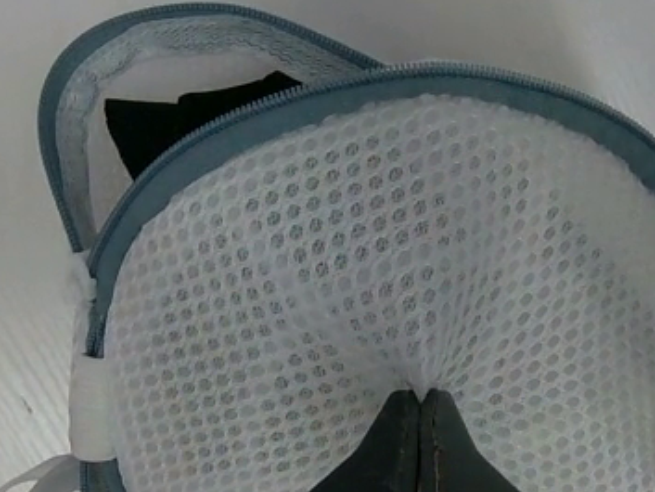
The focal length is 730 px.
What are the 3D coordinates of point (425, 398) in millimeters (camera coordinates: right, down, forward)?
(19, 29, 136)

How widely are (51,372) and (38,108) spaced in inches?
3.93

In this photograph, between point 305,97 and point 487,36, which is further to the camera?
point 487,36

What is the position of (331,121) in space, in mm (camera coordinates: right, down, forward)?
(1, -24, 144)

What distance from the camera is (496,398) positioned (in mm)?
150

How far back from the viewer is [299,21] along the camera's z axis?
11.08 inches

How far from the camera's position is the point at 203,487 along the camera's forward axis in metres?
0.157

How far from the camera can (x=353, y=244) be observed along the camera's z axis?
14.6cm

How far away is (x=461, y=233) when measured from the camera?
5.72 inches

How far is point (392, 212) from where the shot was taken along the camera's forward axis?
145 mm

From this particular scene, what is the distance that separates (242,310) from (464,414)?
5.1cm

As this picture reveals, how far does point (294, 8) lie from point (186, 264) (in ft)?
0.527

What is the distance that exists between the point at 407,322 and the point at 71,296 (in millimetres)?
181

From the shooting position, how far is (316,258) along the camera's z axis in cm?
14.7

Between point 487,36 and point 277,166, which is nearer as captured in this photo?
point 277,166

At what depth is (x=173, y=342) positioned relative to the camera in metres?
0.154

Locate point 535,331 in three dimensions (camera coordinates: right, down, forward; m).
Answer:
(0.044, 0.018, 0.150)

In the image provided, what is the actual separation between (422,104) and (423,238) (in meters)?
0.026

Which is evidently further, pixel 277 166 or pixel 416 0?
pixel 416 0

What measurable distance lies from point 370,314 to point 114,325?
5.3cm

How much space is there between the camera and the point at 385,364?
14.7 cm
